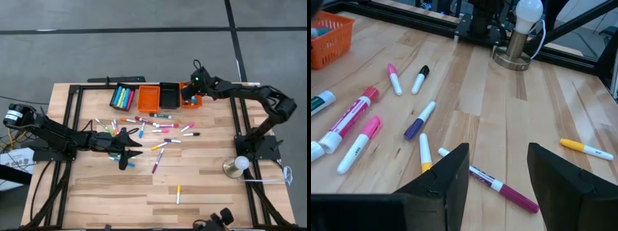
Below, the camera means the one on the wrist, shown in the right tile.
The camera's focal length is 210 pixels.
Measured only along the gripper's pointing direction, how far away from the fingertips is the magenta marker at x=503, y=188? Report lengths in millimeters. Looks like 99mm.
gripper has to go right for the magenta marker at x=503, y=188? yes
